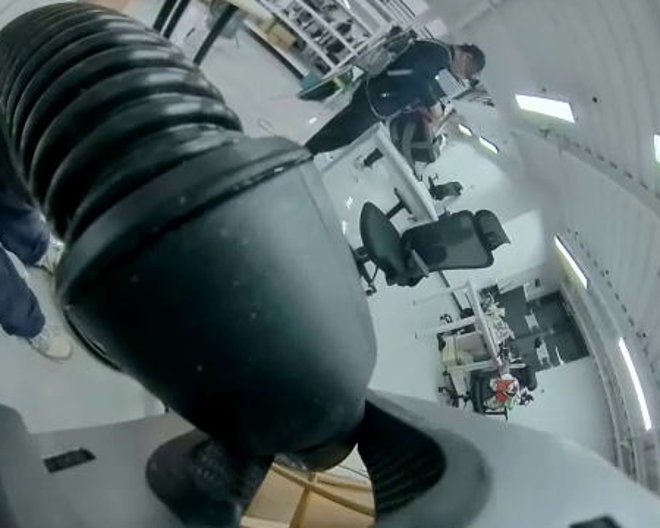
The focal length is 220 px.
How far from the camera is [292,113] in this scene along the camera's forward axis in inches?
94.93

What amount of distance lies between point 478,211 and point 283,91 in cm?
277.2

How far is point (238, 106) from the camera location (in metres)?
1.666

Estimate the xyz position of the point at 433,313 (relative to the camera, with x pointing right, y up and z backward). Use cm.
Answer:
(165.3, -76.1, -331.5)

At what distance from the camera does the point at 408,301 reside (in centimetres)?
265.1

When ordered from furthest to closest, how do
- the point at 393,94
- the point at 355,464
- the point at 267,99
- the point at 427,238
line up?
the point at 267,99 > the point at 427,238 > the point at 393,94 > the point at 355,464

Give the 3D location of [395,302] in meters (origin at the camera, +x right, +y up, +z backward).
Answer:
(0.705, -0.412, -2.322)

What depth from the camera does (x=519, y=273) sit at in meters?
4.072

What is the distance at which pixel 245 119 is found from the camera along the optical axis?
1.666m

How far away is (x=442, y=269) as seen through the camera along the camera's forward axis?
4.694ft

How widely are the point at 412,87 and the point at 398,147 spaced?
16.94 inches

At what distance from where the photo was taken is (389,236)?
1.542m

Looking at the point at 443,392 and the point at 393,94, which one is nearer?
the point at 393,94

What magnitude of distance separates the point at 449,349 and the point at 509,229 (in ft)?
9.057

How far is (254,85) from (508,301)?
3.918 metres

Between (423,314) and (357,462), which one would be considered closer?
(357,462)

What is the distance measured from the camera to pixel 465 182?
16.213ft

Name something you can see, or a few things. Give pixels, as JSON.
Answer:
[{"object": "black handle cuff", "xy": [217, 283]}]
